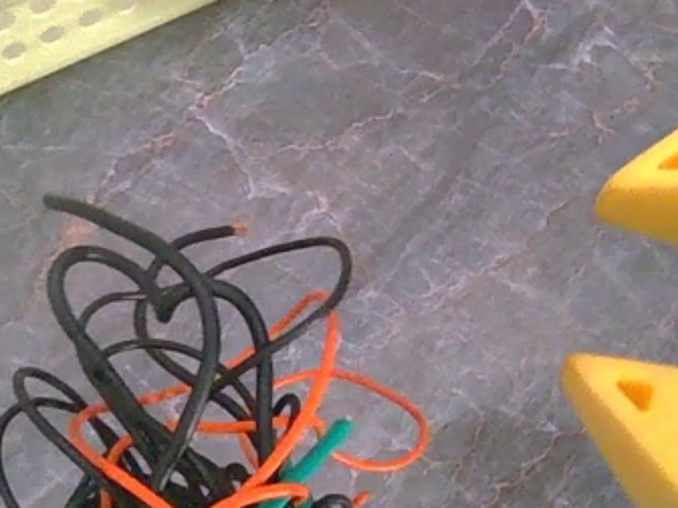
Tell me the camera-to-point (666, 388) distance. Roughly 5.3 inches.
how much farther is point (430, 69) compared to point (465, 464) Point (430, 69) sits 2.6 inches further back.
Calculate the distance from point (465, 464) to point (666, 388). Just about 4.7 inches.
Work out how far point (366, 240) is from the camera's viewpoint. Estimated at 10.9 inches.
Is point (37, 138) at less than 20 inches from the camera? yes
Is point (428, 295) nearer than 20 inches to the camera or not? yes
